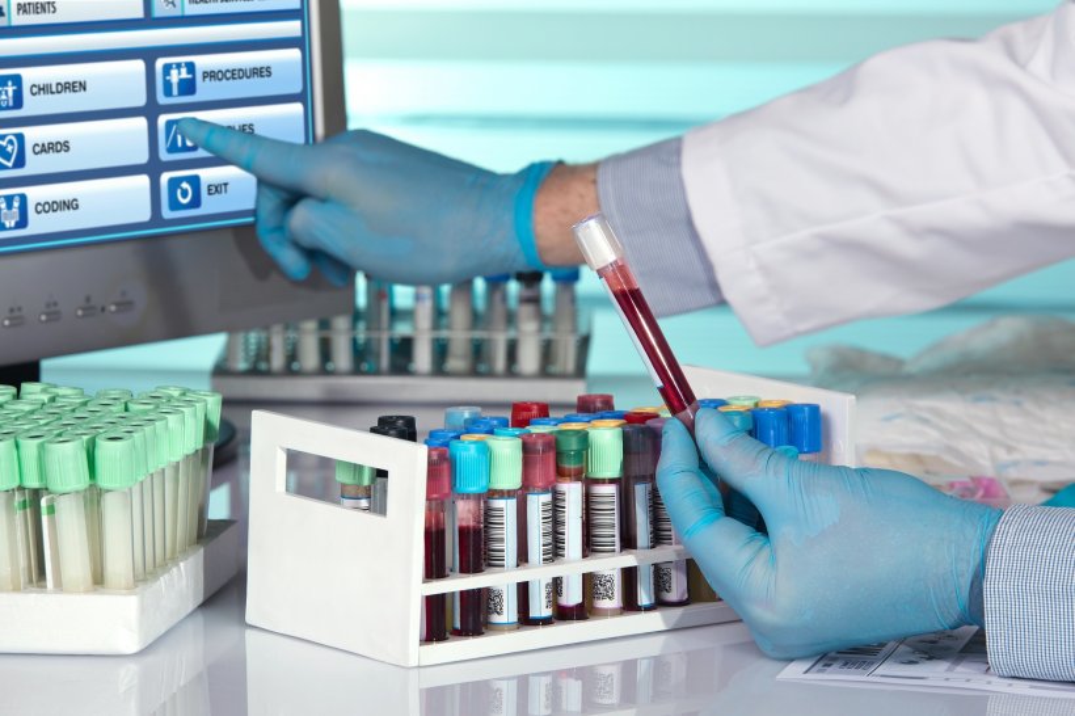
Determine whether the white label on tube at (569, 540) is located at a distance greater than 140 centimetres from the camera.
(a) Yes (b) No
b
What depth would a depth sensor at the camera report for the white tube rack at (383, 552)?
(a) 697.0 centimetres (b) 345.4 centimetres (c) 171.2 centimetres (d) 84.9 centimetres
d
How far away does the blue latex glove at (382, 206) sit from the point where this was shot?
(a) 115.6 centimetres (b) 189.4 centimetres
a
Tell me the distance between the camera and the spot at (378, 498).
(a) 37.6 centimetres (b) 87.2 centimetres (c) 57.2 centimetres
b
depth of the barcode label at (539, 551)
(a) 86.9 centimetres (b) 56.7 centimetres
a
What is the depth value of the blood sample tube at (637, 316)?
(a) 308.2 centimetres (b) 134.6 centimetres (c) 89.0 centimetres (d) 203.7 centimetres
c
